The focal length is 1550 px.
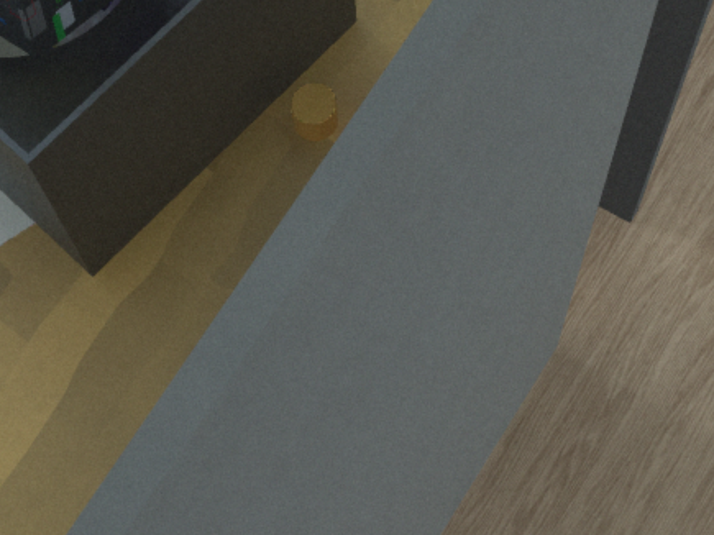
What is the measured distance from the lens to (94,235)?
1.144 meters

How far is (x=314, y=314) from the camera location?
710mm

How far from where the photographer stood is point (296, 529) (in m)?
0.970

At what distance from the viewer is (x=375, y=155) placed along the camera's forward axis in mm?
667

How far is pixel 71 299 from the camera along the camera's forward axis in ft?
3.908

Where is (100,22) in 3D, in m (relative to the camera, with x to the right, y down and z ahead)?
(-0.212, -0.203, 1.268)

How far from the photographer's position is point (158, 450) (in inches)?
24.62

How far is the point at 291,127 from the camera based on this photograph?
123.5 cm

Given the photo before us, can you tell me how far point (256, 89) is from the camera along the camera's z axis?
1.197m

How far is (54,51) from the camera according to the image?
49.61 inches

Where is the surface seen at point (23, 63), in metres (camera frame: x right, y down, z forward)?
(-0.274, -0.169, 1.258)
